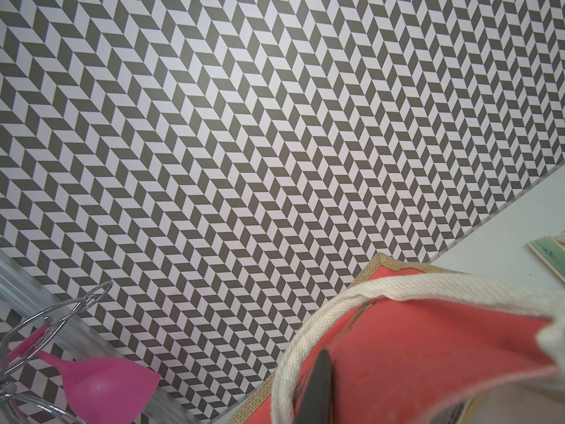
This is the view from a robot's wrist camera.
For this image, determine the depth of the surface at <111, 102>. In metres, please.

It's 0.430 metres away.

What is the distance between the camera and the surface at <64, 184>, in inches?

I'd say 17.7 inches.

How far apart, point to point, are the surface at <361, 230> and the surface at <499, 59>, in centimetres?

Approximately 42.7 centimetres.

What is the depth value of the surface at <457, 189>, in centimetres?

About 47.5 centimetres from the camera.

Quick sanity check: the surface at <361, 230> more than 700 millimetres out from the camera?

No

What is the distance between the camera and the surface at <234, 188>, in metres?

I'd estimate 0.459 metres.

